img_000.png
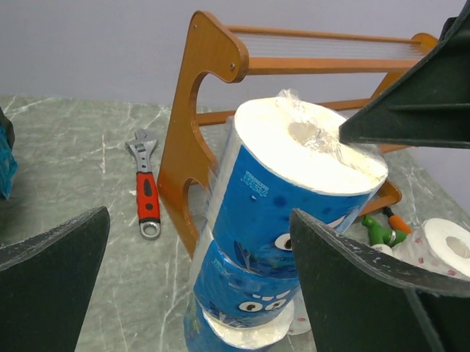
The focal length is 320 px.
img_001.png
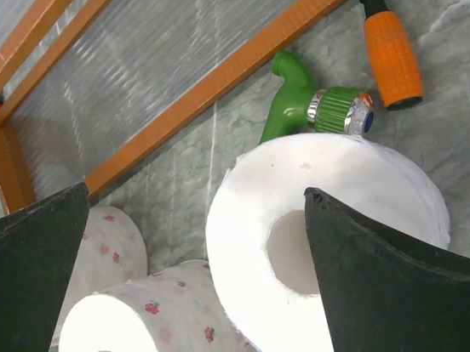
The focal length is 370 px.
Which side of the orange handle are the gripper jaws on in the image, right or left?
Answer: left
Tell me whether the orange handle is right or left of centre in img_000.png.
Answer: left
